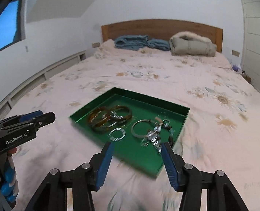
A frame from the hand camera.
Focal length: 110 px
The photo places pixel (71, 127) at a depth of 329 millimeters.
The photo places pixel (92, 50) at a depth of 1883 millimeters.
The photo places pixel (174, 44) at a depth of 1070 millimeters.
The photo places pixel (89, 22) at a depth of 1549 millimeters.
